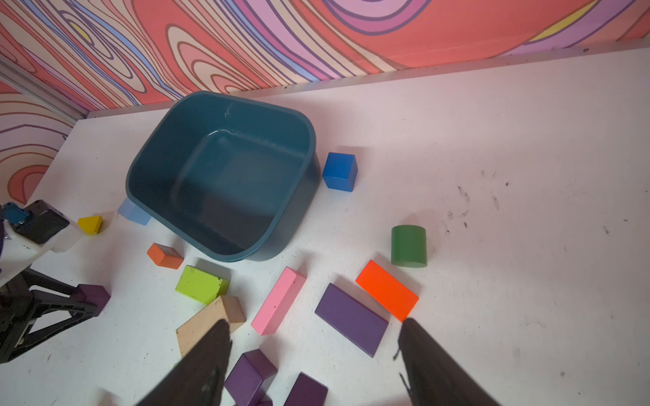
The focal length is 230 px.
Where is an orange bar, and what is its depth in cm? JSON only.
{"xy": [389, 292], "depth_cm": 20.6}
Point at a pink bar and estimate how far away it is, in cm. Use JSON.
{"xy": [272, 313], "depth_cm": 21.6}
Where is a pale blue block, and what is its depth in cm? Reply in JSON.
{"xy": [125, 209], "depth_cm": 33.8}
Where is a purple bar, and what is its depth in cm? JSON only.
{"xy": [346, 315], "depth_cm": 20.9}
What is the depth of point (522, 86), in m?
0.250
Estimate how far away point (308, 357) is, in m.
0.219
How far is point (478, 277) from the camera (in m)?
0.199
